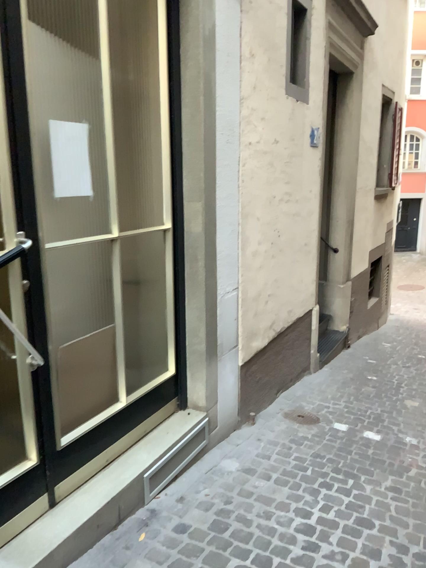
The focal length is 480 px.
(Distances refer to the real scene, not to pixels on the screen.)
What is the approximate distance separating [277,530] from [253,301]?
143 cm

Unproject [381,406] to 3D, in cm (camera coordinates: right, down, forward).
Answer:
(141, 107, 395)

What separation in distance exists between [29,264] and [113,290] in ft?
1.88

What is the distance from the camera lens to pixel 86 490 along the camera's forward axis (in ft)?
6.97

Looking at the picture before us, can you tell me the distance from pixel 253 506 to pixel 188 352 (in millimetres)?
893

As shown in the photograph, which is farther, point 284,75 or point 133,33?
point 284,75

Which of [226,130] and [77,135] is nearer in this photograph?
[77,135]

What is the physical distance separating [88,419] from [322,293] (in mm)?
3010

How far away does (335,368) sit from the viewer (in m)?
4.91

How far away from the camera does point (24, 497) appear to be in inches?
74.3

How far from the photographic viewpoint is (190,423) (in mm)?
2762

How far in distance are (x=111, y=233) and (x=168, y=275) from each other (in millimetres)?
570

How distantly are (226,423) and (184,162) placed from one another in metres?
1.69

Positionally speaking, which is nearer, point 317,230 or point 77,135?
point 77,135

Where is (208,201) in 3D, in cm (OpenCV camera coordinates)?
(-2, -43, 269)

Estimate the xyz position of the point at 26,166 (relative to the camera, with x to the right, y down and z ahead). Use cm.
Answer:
(-67, -40, 172)

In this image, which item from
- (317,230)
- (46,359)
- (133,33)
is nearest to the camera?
(46,359)

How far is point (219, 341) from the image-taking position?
2.89 metres

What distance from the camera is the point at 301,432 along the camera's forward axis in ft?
10.8

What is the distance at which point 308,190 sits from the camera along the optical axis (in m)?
4.22

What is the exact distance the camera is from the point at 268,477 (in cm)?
267

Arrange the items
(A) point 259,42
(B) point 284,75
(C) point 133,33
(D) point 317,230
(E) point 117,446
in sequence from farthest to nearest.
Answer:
(D) point 317,230 → (B) point 284,75 → (A) point 259,42 → (C) point 133,33 → (E) point 117,446

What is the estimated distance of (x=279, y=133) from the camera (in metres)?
3.45
